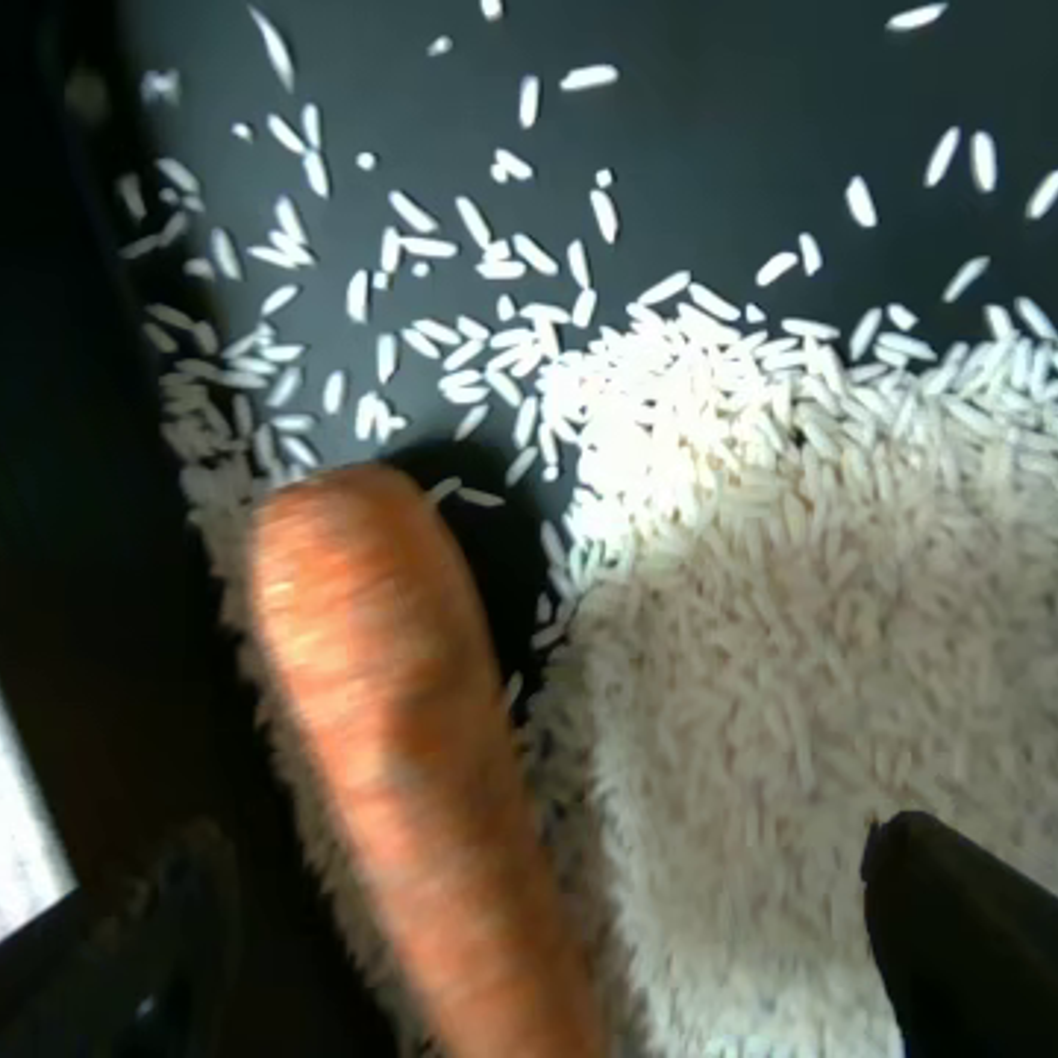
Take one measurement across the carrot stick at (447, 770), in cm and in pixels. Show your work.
Physical size ≈ 2.4 cm
Opposite edges: (335, 813), (511, 746)
Apparent size = √((511 − 335)² + (813 − 746)²) = 188 px
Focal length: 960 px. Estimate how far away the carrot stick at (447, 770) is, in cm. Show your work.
Depth = focal length × physical size ÷ apparent size = 960 × 2.4 ÷ 188 = 12.3 cm
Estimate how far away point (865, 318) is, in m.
0.122
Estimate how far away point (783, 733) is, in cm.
13.3
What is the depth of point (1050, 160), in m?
0.115
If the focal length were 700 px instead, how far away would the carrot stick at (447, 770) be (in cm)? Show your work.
Depth = focal length × physical size ÷ apparent size = 700 × 2.4 ÷ 188 = 8.9 cm
